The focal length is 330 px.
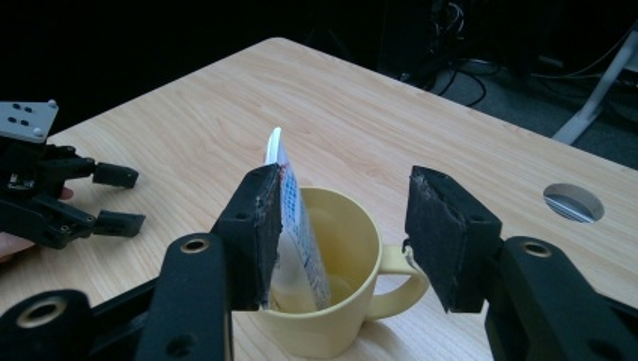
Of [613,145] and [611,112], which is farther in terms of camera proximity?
[611,112]

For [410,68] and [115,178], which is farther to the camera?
[410,68]

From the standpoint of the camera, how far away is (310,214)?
0.740 feet

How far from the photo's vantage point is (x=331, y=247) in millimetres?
240

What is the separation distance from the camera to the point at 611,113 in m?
1.42

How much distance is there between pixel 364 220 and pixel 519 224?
0.613 feet

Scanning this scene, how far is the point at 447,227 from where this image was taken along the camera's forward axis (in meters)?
0.08

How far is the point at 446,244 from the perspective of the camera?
0.264 ft

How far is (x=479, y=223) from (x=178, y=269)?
63 mm

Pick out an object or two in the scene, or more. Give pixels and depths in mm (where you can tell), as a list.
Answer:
- tube [297, 218]: 155 mm
- mug [339, 300]

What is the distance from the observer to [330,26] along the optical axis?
1.39 m

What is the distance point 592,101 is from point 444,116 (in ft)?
4.16

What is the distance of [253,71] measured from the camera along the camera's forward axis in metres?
0.54

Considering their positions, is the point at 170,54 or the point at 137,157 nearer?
the point at 137,157

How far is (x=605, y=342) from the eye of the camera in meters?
0.05

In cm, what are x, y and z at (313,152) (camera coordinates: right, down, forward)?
(-0.5, -3.2, 38.6)

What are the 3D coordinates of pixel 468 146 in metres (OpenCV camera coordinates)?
(0.173, -0.039, 0.376)

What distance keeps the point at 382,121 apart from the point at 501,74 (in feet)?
5.22
